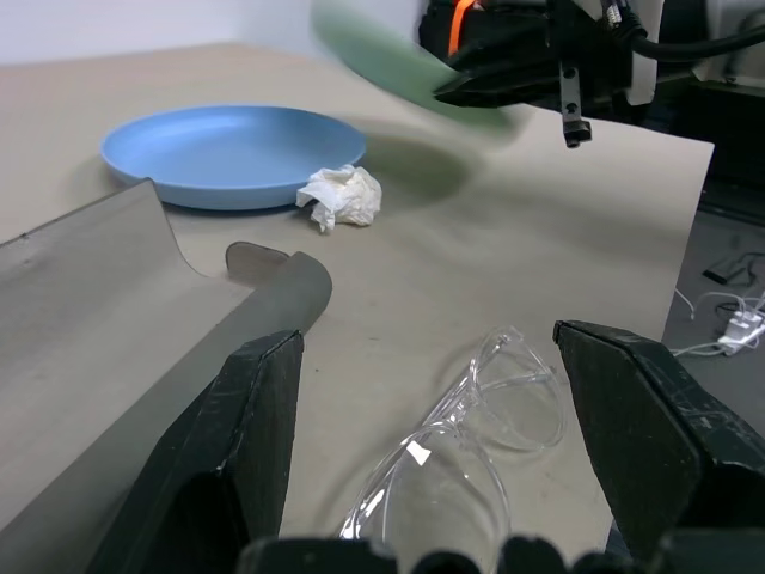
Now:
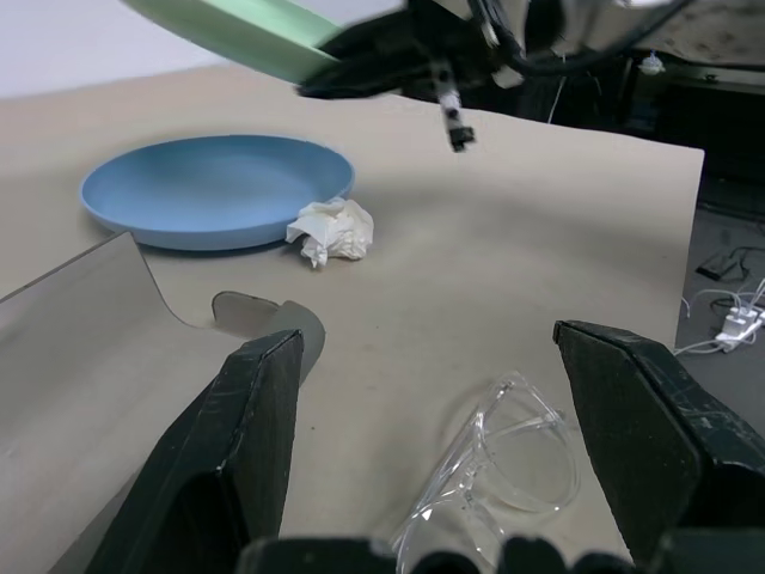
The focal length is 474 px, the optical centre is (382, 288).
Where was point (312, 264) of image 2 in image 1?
[320, 229]
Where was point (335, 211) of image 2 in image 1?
[344, 177]
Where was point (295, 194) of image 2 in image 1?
[307, 162]
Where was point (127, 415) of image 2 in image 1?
[141, 349]
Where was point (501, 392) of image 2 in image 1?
[497, 347]
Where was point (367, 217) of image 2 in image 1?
[375, 184]
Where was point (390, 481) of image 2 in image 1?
[387, 419]
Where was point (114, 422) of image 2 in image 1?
[129, 355]
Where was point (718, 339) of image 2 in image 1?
[721, 341]
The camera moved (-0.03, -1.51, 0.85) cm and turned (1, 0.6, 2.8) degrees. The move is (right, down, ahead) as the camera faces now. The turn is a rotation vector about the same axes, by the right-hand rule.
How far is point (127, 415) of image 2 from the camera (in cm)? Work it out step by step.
In image 1: (141, 349)
Lens distortion: small
Corrected for the turn = (141, 349) rotated by (-1, -0.6, -2.8) degrees = (138, 370)
Parallax in y = 370 - 415 = -45 px
Pixels from centre = 370 - 288 = 82 px
Depth = (focal length * move down - pixels from centre * move ahead) / parallax = (474 * (-1.51) - 82 * 0.85) / (-45) = (-715.74 - 69.7) / (-45) = -785.44 / (-45) = 17.5 cm
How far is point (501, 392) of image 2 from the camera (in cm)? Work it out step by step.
In image 1: (497, 347)
Lens distortion: small
Corrected for the turn = (497, 347) rotated by (-1, -0.6, -2.8) degrees = (495, 350)
Parallax in y = 350 - 392 = -42 px
Pixels from centre = 350 - 288 = 62 px
Depth = (focal length * move down - pixels from centre * move ahead) / parallax = (474 * (-1.51) - 62 * 0.85) / (-42) = (-715.74 - 52.7) / (-42) = -768.44 / (-42) = 18.3 cm
